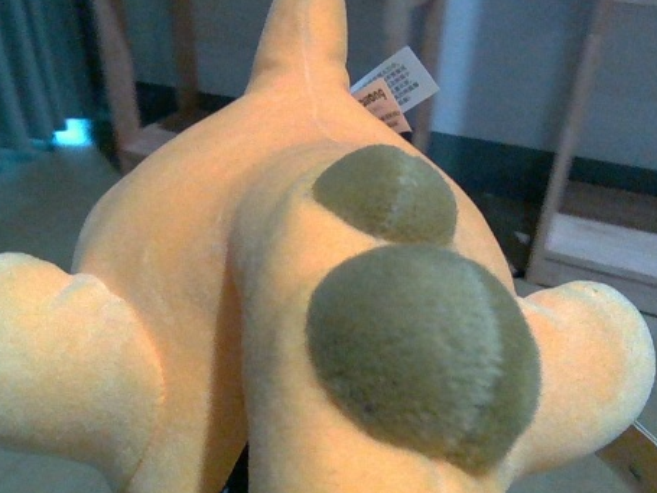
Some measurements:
estimated depth of the spot at pixel (266, 236) (mm)	84
the spot at pixel (25, 443) depth (from camera) (mm)	117
camera range to the spot at pixel (562, 459) (mm)	141
extra camera distance the spot at pixel (185, 242) compared to the spot at pixel (457, 269) (mm)	60
lens-to-spot at pixel (68, 391) distance (mm)	113
distance between the spot at pixel (25, 443) and the spot at pixel (457, 269) (mm)	102
